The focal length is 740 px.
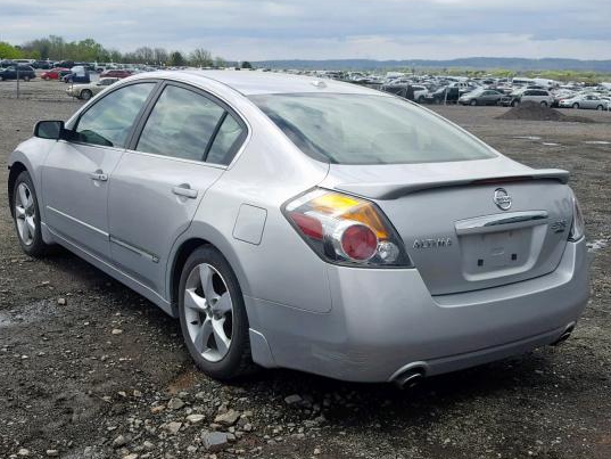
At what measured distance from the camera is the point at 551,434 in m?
3.47

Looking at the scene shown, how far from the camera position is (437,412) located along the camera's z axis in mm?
3684

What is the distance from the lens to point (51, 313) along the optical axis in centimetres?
506

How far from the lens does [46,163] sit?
228 inches

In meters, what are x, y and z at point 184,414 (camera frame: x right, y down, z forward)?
(-0.59, 0.90, 3.63)

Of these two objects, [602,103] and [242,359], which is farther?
[602,103]

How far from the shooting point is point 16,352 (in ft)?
14.3

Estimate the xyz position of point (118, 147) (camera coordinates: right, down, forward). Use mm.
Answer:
(-1236, -542, 4926)

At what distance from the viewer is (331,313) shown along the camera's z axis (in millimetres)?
3238

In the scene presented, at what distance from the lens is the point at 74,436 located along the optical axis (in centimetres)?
339

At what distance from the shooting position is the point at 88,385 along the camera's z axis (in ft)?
12.9

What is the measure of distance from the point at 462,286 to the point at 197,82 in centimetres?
213

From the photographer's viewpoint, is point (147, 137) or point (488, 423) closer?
point (488, 423)

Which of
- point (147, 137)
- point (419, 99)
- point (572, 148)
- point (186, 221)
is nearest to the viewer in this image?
point (186, 221)

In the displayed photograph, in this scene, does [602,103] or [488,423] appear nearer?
[488,423]

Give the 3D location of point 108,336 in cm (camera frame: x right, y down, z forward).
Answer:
(-124, 67, 466)

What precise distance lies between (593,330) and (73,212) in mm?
3708

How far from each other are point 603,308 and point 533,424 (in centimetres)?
220

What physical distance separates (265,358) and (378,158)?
3.79ft

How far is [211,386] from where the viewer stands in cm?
392

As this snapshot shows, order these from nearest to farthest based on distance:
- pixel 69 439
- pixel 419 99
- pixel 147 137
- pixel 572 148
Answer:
1. pixel 69 439
2. pixel 147 137
3. pixel 572 148
4. pixel 419 99

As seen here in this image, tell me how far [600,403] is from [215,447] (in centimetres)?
200

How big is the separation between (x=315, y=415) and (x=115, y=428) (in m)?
0.96
